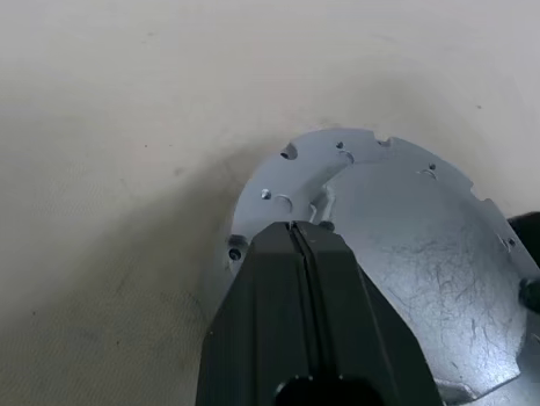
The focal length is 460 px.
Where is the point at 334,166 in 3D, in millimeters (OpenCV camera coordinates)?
(17, -10, 123)

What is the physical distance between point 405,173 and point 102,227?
8.4cm

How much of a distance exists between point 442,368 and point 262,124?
10.6cm

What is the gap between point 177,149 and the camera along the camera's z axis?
0.491ft

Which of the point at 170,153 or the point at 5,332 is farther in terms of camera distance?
the point at 170,153

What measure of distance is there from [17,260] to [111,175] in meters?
0.04

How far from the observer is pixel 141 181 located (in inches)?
5.43

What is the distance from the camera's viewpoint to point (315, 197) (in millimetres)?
115

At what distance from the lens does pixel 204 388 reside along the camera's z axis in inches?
2.36

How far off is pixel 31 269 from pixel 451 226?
107 mm

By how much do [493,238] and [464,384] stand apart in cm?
4.1

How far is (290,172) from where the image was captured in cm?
11.8

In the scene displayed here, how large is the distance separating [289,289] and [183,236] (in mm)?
73

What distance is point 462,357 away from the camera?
101 mm

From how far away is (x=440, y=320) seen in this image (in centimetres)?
10.3

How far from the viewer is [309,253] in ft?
0.25

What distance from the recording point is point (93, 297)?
0.12m

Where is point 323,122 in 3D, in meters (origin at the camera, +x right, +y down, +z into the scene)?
(0.022, -0.033, 0.189)

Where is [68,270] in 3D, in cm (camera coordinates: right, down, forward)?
(-5.2, 1.8, 11.7)

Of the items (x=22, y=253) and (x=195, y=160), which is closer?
(x=22, y=253)

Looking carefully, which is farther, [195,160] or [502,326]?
[195,160]
